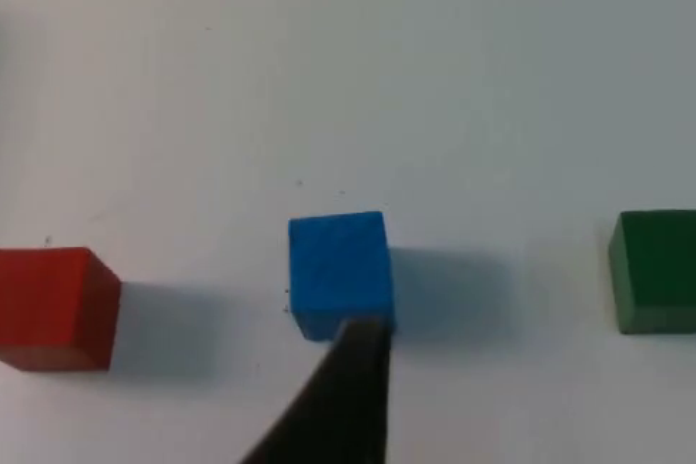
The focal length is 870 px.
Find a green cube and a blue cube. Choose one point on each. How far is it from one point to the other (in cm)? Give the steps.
Green cube: pixel (673, 286), depth ≈ 42.0 cm
Blue cube: pixel (341, 277), depth ≈ 42.9 cm
Difference in the image plane ≈ 16.1 cm
Depth difference = 42.9 - 42.0 = 0.9 cm
Distance = √(difference in the image plane² + depth difference²) = √(16.1² + 0.9²) = 16.1 cm
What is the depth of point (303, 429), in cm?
8.6
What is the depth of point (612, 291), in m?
0.472
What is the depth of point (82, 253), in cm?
44.1
